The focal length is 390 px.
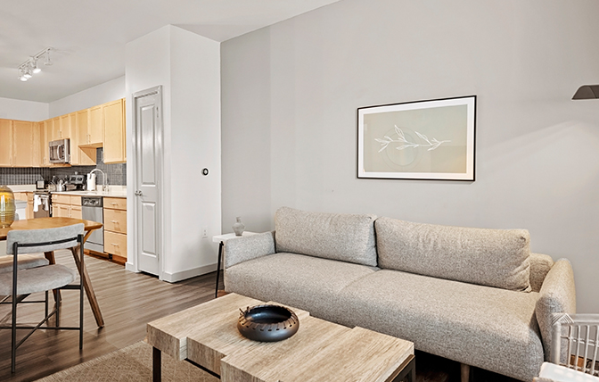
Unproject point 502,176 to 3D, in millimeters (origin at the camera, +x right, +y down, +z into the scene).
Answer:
(1385, -101, 2870)

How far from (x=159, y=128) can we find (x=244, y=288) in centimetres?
209

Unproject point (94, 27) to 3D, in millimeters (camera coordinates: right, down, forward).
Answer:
(-2149, -1705, 3887)

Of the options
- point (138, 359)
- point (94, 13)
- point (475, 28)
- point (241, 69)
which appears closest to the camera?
point (138, 359)

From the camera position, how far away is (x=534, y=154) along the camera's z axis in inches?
109

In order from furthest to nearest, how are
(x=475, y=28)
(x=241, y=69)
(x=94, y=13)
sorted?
(x=241, y=69) > (x=94, y=13) > (x=475, y=28)

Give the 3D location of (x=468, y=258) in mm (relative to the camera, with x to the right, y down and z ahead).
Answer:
(1064, 431, 2625)

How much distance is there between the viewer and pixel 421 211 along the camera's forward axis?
3219 mm

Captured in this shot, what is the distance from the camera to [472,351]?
80.2 inches

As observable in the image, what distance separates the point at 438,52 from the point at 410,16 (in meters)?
0.40

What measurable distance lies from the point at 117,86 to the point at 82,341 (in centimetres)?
458

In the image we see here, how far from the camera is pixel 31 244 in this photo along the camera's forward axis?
2163 mm

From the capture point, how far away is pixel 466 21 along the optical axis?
2.99 m

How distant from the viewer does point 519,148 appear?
280cm

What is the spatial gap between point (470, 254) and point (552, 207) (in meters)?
0.63

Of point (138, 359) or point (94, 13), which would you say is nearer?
point (138, 359)

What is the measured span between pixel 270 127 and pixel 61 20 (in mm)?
2337

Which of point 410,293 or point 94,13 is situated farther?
point 94,13

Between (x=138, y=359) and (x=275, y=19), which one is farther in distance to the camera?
(x=275, y=19)

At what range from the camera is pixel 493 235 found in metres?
2.61

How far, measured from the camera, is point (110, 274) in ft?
14.1

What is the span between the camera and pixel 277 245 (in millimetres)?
3494

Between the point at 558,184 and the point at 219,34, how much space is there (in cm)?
345
